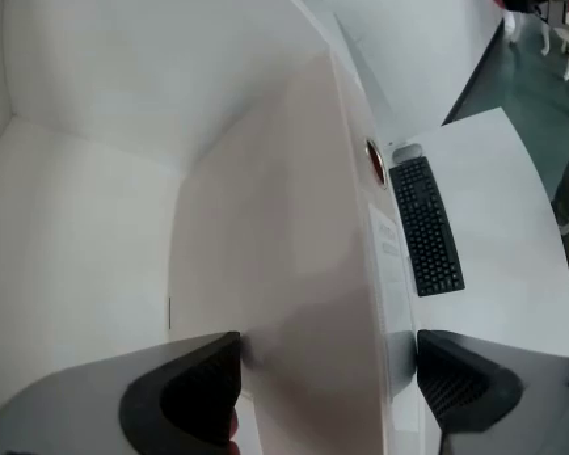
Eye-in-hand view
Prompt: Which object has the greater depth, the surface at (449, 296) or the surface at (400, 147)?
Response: surface at (400, 147)

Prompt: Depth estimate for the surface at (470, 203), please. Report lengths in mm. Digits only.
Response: 413

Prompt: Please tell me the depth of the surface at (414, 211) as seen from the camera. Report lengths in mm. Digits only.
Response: 520

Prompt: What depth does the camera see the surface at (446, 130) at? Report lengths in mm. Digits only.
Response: 489

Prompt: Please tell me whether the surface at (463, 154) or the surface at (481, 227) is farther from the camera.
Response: surface at (463, 154)

